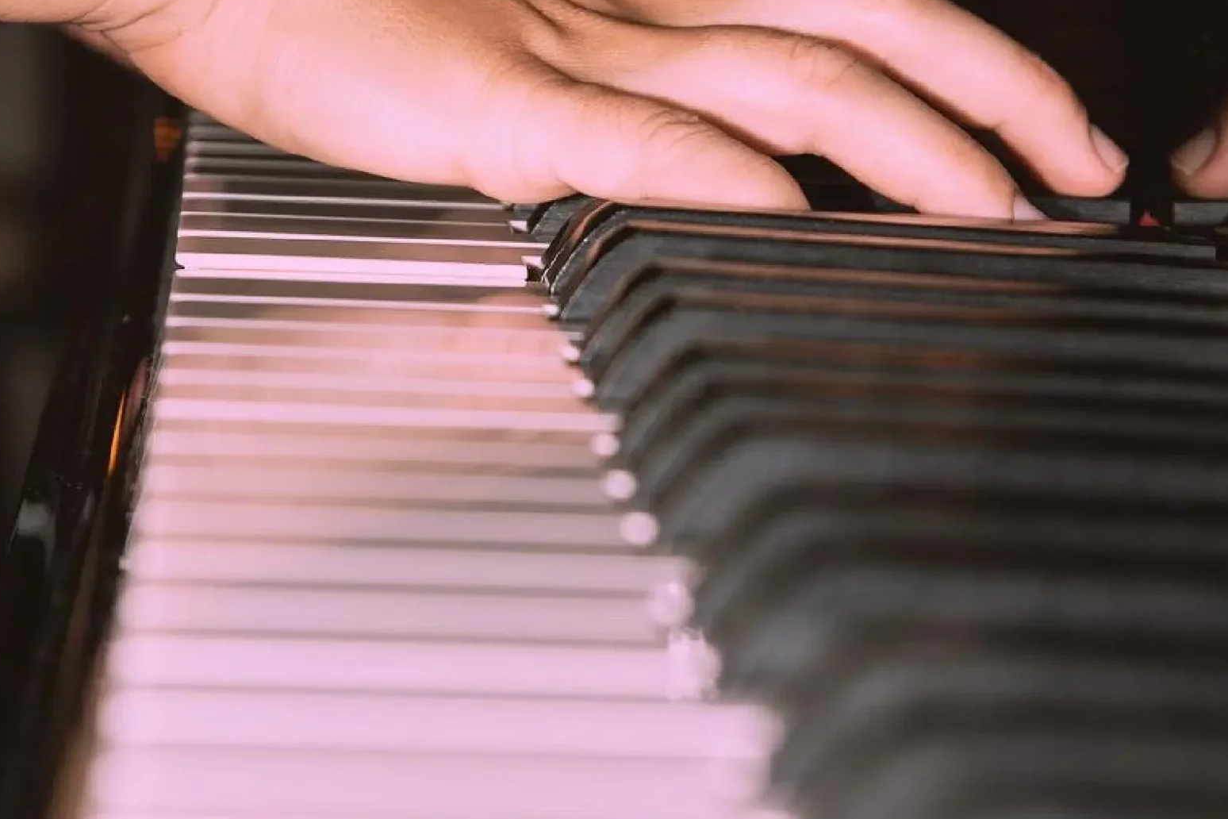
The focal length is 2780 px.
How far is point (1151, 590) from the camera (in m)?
0.233
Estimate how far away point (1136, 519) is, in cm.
24.3
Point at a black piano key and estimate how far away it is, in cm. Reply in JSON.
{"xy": [1221, 622], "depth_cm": 23.2}
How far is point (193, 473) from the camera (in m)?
0.259
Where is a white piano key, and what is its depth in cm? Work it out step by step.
Position in the image: (433, 724)
Endpoints: (97, 718), (774, 736)
Size in the image = sqrt((774 - 97)^2 + (736 - 718)^2) = 677 px
Physical size: about 5.6 cm
Depth = focal length * physical size / size in the image = 2780 * 5.6 / 677 = 23.0 cm
